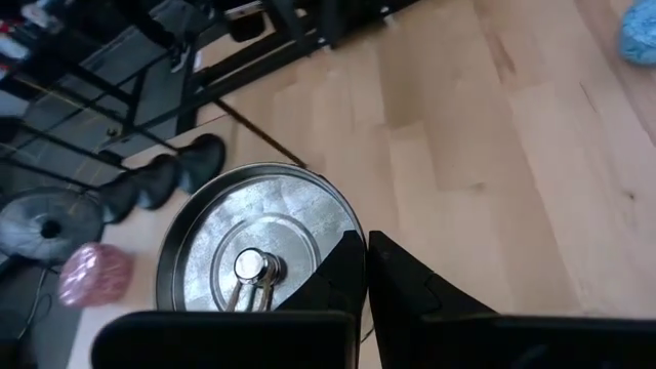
[request] What is the distance between the camera and the spot at pixel x=94, y=41? (Unit: cm) A rough figure will do.
[reply] 336 cm.
[request] Has the spot at pixel x=583, y=146 got more than 60 cm of space between it and the camera?
[reply] No.
[request] What's the spatial distance between the spot at pixel x=30, y=67 and the spot at pixel x=94, y=41? (Unit: cm) A rough figure will do.
[reply] 161 cm.
